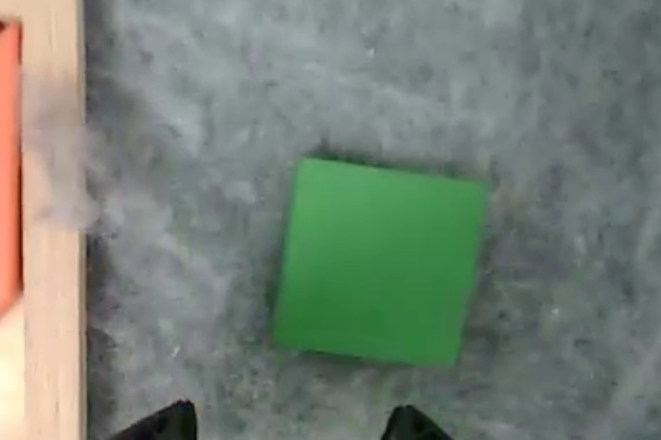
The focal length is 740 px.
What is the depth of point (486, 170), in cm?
15.3
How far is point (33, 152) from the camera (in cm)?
14.3
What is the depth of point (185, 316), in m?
0.155
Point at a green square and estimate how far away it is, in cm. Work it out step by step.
Location: (380, 260)
Endpoints: (281, 250), (476, 277)
Apparent size = sqrt((476 - 281)**2 + (277 - 250)**2) = 197 px
True size ~ 3.9 cm
Depth = focal length * true size / apparent size = 740 * 3.9 / 197 = 14.6 cm
